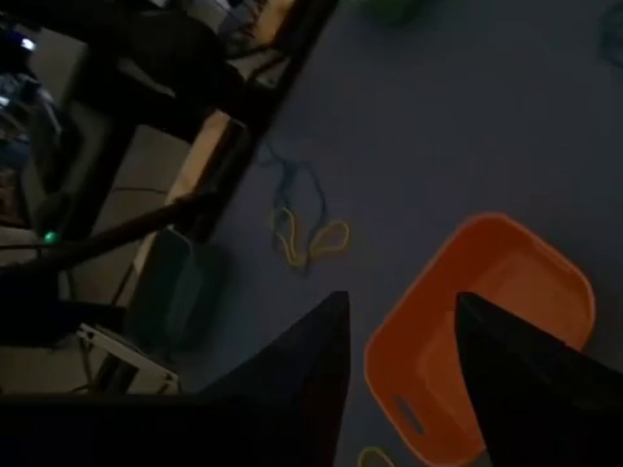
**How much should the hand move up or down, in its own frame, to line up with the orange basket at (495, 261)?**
0.074 m down

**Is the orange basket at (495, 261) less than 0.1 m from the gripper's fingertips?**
no

